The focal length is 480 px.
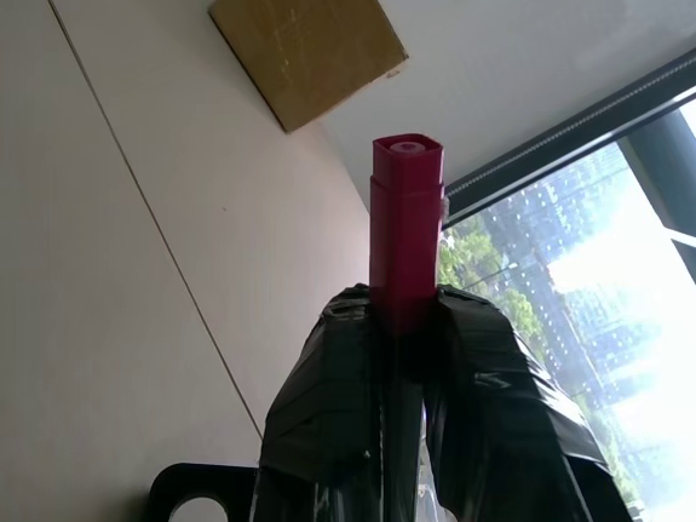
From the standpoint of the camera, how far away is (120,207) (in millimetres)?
233

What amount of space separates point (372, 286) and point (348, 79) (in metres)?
0.391

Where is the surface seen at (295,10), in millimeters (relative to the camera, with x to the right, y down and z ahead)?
(-46, -222, 420)

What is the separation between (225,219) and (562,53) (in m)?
0.802

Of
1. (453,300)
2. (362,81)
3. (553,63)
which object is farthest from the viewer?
(553,63)

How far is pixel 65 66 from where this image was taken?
0.250m

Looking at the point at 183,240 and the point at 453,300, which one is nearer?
the point at 453,300

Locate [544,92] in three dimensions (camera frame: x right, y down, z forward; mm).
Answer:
(364, -313, 885)

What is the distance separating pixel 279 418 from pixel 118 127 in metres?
0.250

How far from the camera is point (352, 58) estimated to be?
1.405 ft

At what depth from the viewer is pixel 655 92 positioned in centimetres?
88.3

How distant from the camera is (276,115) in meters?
0.487

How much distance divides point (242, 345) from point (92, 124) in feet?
0.462

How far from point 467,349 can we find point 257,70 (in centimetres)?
43.9

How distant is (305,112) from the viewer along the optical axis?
1.499ft

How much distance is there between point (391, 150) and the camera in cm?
7.6

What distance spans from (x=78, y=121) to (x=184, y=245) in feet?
0.264

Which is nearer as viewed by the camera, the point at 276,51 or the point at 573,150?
the point at 276,51

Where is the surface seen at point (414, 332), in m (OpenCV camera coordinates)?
(0.012, 0.012, 0.083)

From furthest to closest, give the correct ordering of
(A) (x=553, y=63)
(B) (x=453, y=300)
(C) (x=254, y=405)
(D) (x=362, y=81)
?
(A) (x=553, y=63)
(D) (x=362, y=81)
(C) (x=254, y=405)
(B) (x=453, y=300)

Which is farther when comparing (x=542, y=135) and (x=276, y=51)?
(x=542, y=135)

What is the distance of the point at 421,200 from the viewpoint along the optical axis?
0.077m

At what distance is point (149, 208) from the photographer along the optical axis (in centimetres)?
25.3
